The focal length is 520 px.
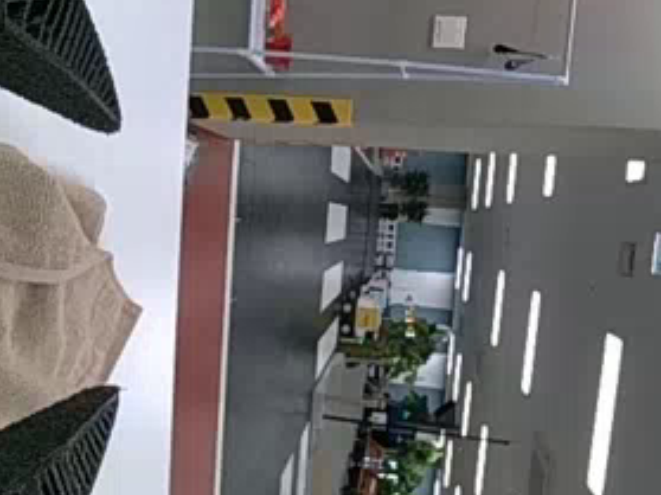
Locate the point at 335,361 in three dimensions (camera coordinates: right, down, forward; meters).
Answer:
(0.079, 1.900, 8.531)

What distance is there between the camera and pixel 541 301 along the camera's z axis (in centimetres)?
611.2

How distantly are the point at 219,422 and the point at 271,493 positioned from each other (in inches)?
83.38

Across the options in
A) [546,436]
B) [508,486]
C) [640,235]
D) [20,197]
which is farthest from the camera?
[508,486]

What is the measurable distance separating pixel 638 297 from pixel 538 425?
264.9cm

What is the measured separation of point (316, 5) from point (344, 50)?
224 millimetres

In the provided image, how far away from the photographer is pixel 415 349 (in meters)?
9.415

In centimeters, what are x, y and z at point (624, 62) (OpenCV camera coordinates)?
(110.2, -69.3, 194.1)

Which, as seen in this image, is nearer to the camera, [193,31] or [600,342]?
[193,31]

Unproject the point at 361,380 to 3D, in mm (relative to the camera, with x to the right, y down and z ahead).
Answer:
(625, 2696, 10370)

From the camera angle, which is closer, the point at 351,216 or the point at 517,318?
the point at 517,318

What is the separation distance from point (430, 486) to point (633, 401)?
1045.9 cm

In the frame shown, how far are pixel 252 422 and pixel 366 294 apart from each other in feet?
18.271

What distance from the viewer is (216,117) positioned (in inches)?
88.89

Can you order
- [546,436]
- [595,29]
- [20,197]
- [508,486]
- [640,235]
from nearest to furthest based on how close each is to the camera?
[20,197]
[595,29]
[640,235]
[546,436]
[508,486]

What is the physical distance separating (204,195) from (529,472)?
5.143 metres

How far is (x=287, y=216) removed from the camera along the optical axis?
4.660 meters

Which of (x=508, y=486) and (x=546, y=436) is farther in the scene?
(x=508, y=486)

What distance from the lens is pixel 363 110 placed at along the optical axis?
2122mm

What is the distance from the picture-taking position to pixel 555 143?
234.8cm

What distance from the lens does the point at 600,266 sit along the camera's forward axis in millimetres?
4376

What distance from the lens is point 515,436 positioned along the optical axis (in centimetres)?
663.2

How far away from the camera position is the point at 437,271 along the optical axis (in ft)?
40.860
